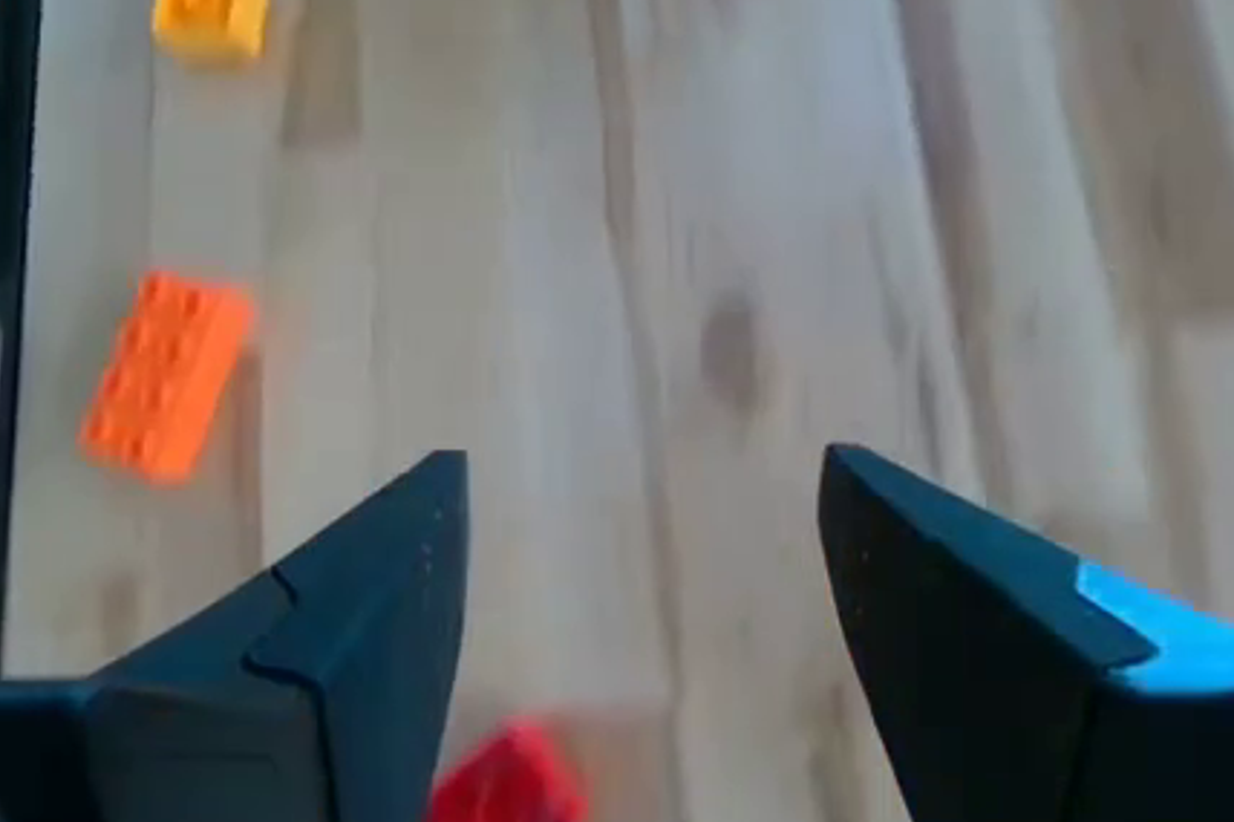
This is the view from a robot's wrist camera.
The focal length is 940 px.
Q1. Which way would you flick the red block at pixel (505, 797), right or left from the camera's view, to widen its gap to the orange block at pixel (185, 327)?
[A] right [B] left
A1. A

Q2. Is a left pan the correct fix for the orange block at pixel (185, 327) being off-centre?
[A] no [B] yes
A2. B

